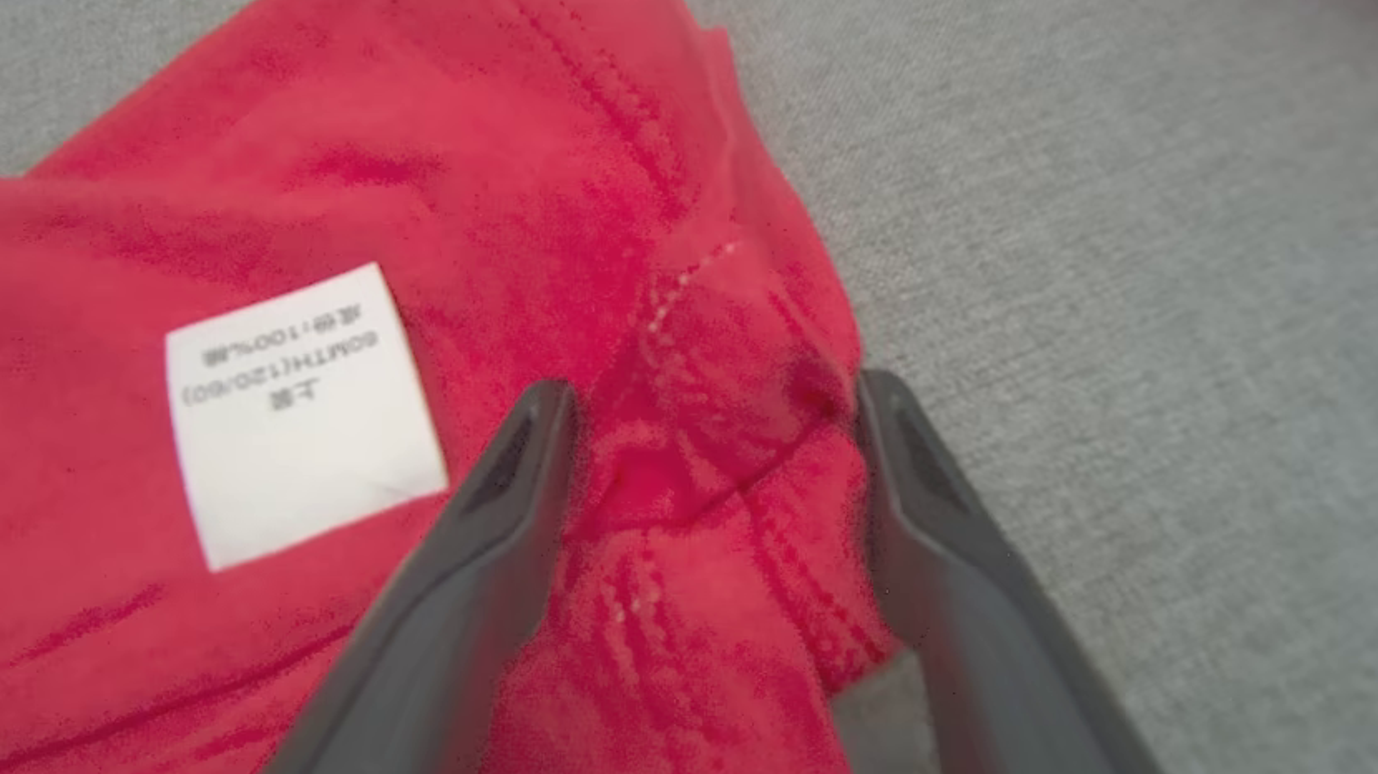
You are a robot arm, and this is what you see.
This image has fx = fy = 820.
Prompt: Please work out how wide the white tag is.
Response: It measures about 29mm.

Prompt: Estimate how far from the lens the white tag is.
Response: The depth is 96mm.

